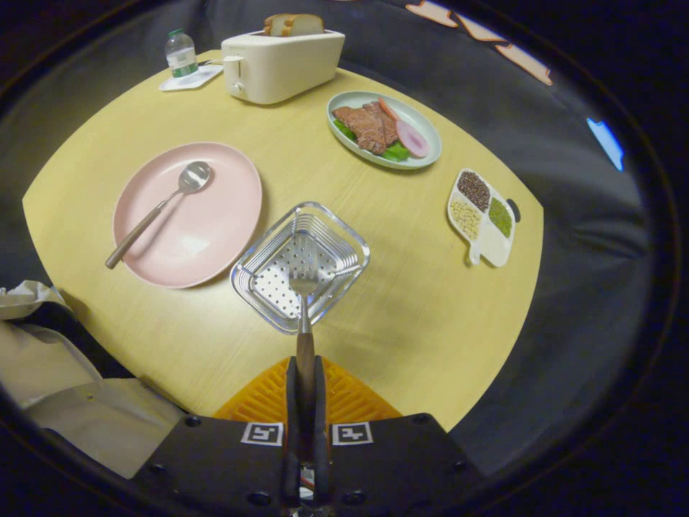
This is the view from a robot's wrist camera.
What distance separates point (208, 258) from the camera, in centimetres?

25.0 cm

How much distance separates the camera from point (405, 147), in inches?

12.9 in

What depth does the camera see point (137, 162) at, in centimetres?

24.6 cm

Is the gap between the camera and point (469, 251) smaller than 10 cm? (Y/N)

N

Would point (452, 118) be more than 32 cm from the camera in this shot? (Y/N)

Y

